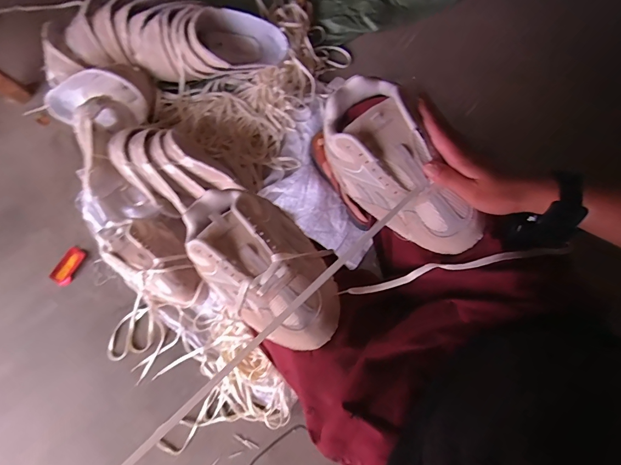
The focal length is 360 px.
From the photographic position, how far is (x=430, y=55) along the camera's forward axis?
1.097 metres

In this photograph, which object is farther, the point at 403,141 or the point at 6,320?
the point at 6,320

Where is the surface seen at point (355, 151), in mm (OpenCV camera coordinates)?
(53, -93, 413)

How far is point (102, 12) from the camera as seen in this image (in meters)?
0.936

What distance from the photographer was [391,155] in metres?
0.414

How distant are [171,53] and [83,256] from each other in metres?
0.561

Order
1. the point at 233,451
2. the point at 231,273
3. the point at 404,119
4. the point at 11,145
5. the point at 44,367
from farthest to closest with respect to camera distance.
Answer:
1. the point at 11,145
2. the point at 44,367
3. the point at 233,451
4. the point at 231,273
5. the point at 404,119

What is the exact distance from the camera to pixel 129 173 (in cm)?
89.6

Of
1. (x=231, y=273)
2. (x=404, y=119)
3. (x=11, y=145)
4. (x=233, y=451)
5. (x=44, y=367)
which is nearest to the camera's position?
(x=404, y=119)

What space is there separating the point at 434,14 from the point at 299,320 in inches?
40.54

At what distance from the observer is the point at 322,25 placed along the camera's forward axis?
1053mm

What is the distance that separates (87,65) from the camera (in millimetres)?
971

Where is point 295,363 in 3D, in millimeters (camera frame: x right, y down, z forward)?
(-16, 163, 454)

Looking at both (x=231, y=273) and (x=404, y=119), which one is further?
(x=231, y=273)

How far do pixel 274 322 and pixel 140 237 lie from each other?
556 millimetres

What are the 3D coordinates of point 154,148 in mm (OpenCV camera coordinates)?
(-350, -192, 867)

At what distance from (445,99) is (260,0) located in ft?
2.048

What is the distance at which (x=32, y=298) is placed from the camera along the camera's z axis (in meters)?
0.989

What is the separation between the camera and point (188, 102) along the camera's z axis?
1.014m

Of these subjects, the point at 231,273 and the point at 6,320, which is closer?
the point at 231,273

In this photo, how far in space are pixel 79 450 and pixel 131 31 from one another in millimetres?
1015

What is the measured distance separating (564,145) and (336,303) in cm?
115.2

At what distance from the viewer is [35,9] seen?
115.2 centimetres
